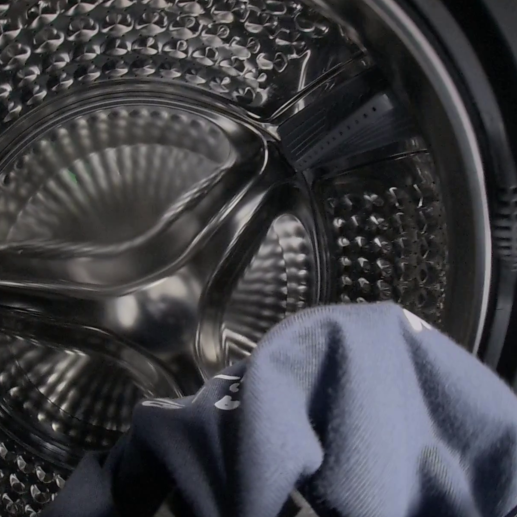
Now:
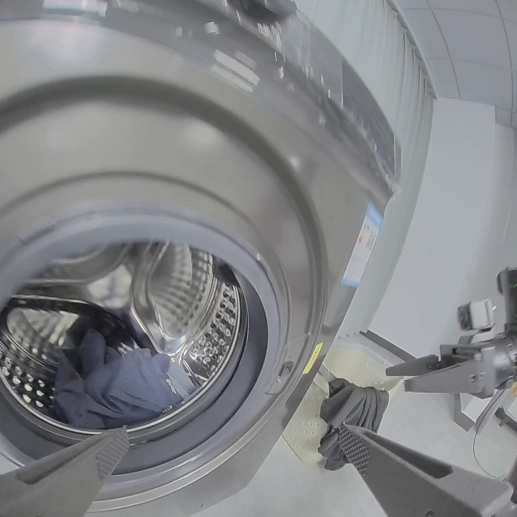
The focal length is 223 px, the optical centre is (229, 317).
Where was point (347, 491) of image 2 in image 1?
out of view
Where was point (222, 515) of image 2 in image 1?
out of view
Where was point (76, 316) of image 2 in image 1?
[91, 360]
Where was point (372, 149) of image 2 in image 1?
out of view
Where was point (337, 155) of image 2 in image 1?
out of view
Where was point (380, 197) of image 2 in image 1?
out of view
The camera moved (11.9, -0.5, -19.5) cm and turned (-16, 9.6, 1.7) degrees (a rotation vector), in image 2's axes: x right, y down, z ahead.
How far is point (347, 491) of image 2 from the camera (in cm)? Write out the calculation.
Same point in image 1: out of view, so can't triangulate
Depth: about 56.9 cm
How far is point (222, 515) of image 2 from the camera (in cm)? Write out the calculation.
Same point in image 1: out of view, so can't triangulate
Depth: about 45.5 cm
